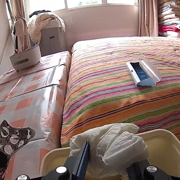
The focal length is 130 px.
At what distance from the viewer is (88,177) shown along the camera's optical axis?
20.7 centimetres

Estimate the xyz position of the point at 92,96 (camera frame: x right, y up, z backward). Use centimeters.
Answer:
(0.7, -1.5, -32.2)

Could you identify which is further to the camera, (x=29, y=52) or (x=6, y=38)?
(x=6, y=38)

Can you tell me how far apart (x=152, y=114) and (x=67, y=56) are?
0.724m

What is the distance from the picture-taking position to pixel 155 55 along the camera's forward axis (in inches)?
23.13

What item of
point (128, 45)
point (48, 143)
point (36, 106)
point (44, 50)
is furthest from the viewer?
point (44, 50)

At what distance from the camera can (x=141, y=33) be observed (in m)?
2.508

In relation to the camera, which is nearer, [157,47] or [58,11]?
[157,47]

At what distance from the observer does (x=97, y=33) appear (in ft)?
8.480

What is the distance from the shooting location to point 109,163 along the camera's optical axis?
0.260 feet

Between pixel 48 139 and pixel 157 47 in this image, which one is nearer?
pixel 48 139

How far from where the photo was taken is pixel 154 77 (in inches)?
12.52

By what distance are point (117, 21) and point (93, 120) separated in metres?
2.761

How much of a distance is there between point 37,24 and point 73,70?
68.81 inches

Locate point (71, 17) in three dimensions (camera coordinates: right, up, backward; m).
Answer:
(-0.409, 1.473, -2.378)

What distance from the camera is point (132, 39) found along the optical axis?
1124 mm

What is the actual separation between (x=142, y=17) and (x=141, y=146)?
2.939 meters

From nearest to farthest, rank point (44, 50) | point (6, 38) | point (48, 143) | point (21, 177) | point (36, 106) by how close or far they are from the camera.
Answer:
1. point (21, 177)
2. point (48, 143)
3. point (36, 106)
4. point (6, 38)
5. point (44, 50)

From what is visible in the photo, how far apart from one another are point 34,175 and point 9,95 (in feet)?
1.308

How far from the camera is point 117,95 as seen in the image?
0.307m

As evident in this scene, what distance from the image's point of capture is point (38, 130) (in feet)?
0.824

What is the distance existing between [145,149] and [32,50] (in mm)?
845

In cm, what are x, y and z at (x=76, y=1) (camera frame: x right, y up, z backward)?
(-33.6, 184.2, -227.4)
